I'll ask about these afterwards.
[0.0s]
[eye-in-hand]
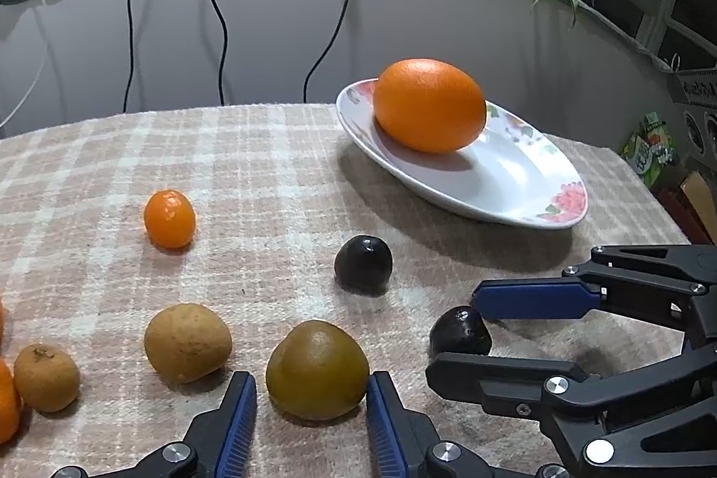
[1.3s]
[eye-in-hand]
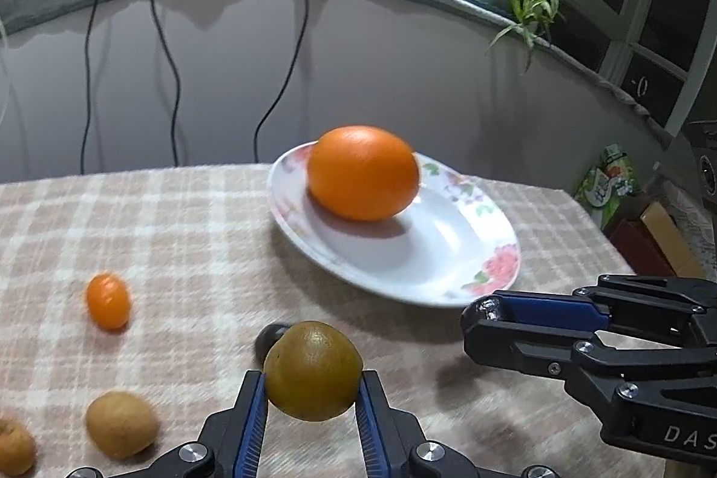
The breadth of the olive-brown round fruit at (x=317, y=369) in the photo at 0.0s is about 3.2 cm.
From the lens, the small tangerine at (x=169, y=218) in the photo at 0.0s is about 15.5 cm away.
